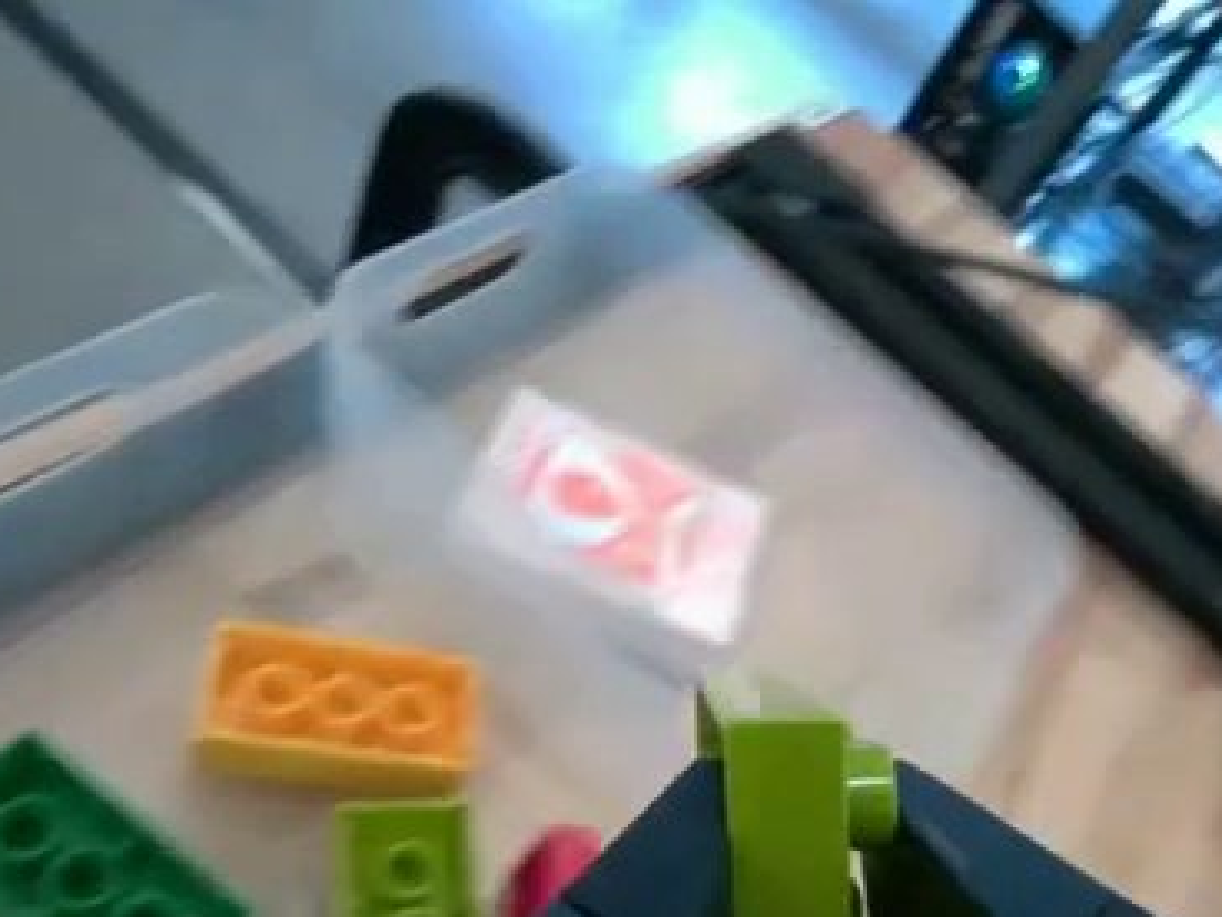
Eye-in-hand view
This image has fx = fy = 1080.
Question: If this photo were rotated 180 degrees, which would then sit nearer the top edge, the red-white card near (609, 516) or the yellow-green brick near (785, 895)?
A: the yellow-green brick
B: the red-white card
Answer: A: the yellow-green brick

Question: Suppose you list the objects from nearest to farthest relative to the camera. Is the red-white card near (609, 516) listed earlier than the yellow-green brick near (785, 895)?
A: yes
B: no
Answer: B: no

